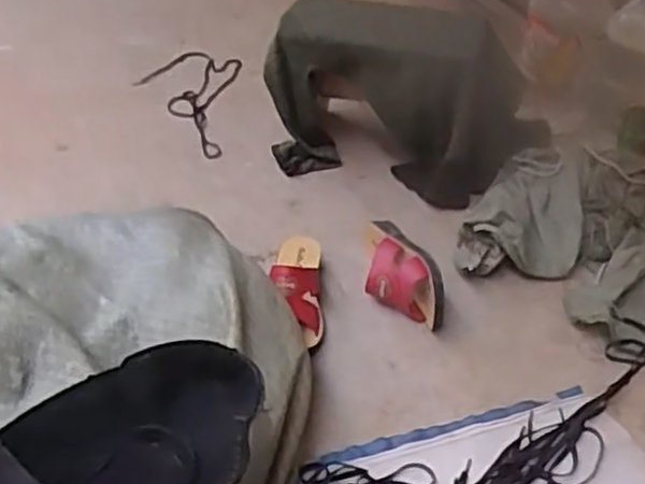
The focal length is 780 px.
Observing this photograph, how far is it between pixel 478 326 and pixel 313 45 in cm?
54.4

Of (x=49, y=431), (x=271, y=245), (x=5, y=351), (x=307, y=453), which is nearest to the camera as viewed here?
(x=49, y=431)

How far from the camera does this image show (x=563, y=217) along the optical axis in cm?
121.0

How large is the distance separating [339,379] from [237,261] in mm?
209

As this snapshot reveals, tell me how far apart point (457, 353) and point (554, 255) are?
0.801 ft

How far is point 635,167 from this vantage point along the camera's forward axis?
4.092 feet

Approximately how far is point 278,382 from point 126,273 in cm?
24.9

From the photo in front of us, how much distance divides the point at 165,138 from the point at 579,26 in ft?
2.616

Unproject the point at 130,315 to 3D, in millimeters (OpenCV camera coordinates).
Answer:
(-220, 86, 916)

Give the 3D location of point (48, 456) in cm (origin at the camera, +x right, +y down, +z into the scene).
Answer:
(-19.2, 15.3, 55.9)

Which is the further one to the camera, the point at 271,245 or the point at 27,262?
the point at 271,245

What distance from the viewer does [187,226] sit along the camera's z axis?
1.055 metres

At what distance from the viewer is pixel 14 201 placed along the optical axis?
1.340 meters

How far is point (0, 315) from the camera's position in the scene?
2.743 ft

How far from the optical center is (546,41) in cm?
149.0

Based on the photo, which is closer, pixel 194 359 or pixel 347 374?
pixel 194 359

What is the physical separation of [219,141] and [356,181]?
28.0 cm

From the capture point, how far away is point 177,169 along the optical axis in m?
1.432

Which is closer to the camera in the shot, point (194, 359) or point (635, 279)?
point (194, 359)

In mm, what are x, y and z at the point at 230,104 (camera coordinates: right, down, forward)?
(-186, -280, 1645)

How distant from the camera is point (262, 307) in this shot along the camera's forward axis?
0.953m

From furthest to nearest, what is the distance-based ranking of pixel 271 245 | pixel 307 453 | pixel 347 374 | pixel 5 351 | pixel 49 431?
1. pixel 271 245
2. pixel 347 374
3. pixel 307 453
4. pixel 5 351
5. pixel 49 431

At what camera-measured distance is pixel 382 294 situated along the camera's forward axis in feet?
3.613
